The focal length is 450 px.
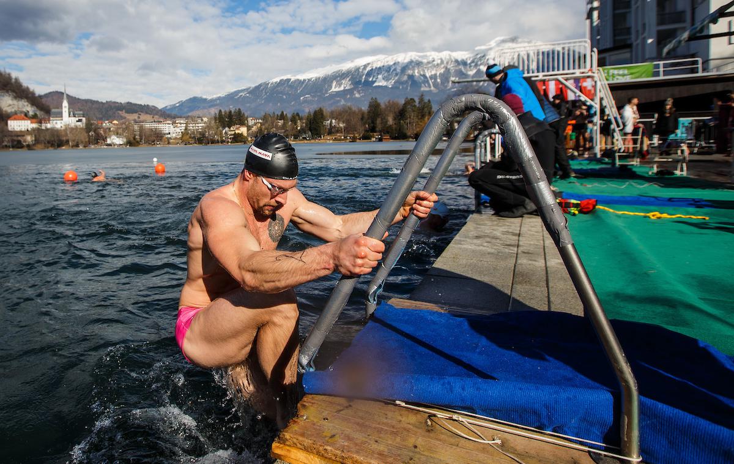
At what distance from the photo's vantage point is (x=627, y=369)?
170cm

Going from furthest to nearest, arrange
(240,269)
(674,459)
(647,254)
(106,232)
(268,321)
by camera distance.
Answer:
(106,232), (647,254), (268,321), (240,269), (674,459)

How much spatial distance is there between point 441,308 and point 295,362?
1303 mm

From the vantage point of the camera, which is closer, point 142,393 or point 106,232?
point 142,393

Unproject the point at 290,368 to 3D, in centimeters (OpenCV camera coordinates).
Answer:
(-58, 104, 346)

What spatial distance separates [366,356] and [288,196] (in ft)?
5.68

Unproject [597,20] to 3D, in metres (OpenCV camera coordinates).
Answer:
(28.81, -26.37, 56.75)

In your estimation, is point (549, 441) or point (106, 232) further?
point (106, 232)

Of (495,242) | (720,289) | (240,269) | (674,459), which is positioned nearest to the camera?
(674,459)

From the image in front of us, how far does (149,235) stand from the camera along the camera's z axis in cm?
1154

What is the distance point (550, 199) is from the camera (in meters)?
1.75

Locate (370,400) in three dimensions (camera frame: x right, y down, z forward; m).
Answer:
(0.02, 0.87, 2.36)

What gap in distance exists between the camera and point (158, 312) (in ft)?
20.9

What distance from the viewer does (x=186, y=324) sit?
133 inches

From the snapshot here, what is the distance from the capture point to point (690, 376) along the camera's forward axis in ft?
7.53

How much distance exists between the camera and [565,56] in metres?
19.9

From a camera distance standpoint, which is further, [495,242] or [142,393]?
[495,242]

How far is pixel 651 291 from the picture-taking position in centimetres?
412

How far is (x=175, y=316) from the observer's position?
20.1 feet

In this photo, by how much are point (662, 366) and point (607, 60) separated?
5265 cm

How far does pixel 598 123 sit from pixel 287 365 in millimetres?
18655

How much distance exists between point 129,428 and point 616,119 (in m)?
21.8

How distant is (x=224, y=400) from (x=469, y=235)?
4315 millimetres
